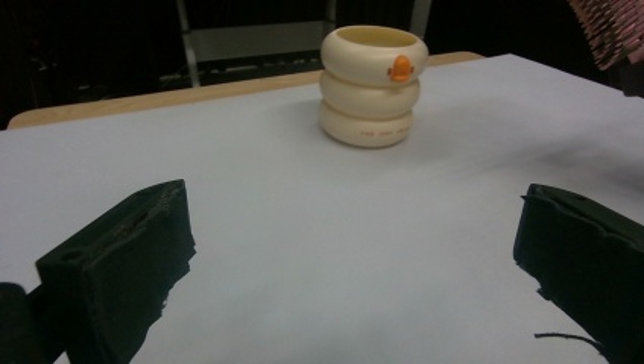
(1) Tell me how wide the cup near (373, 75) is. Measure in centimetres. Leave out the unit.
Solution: 9.8
